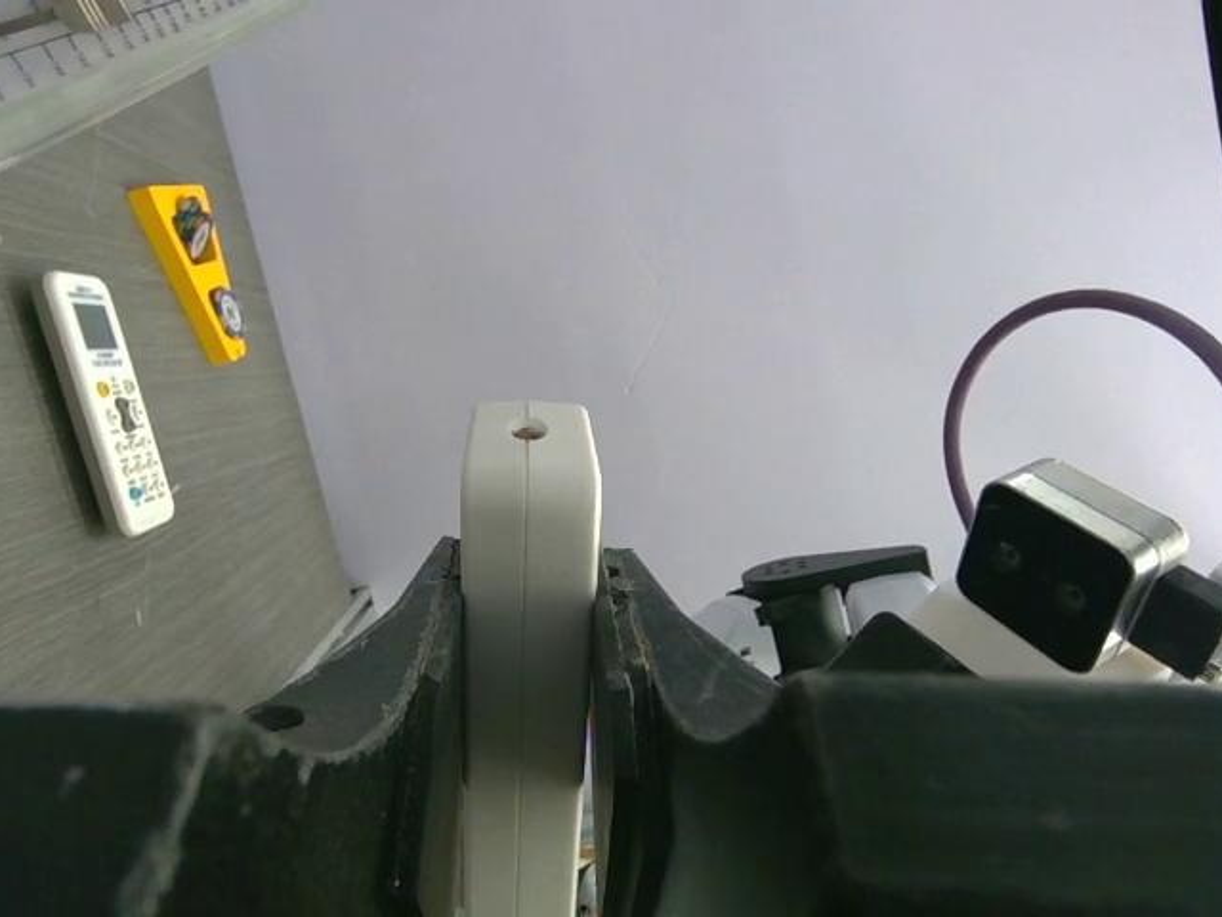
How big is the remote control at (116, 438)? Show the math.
Actual span ≈ 13.0 cm
Edges: (64, 271), (146, 530)
Apparent span = sqrt((146 - 64)^2 + (530 - 271)^2) = 272 px
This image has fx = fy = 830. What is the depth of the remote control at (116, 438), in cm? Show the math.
Depth = focal length * actual span / apparent span = 830 * 13.0 / 272 = 39.7 cm
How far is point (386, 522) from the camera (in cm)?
81.5
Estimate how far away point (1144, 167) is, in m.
0.783
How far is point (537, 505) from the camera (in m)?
0.112
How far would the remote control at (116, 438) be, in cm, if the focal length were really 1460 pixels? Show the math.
Depth = focal length * actual span / apparent span = 1460 * 13.0 / 272 = 69.8 cm
